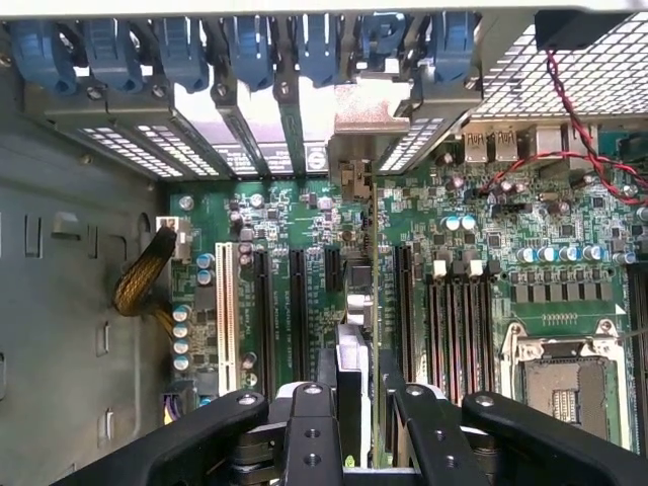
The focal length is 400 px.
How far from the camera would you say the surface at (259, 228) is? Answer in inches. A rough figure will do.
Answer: Maybe 9 inches.
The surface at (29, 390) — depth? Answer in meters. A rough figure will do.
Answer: Somewhere near 0.13 meters.
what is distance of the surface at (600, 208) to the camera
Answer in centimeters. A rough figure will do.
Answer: Roughly 24 centimeters.
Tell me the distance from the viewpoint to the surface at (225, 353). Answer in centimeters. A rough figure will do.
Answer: The camera is 22 centimeters from the surface at (225, 353).
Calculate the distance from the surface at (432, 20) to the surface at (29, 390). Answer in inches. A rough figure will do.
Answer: I get 7 inches.
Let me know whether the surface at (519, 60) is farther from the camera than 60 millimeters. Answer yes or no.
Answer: Yes
